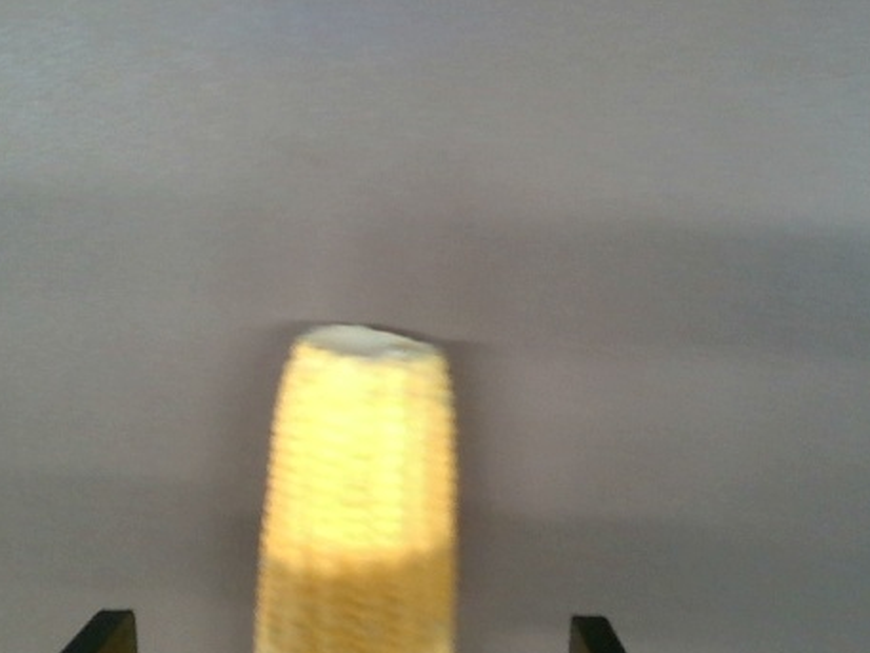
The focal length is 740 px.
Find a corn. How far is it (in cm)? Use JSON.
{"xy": [355, 608], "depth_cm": 16.1}
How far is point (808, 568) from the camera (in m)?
0.199
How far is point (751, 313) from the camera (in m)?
0.183
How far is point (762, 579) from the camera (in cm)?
20.1
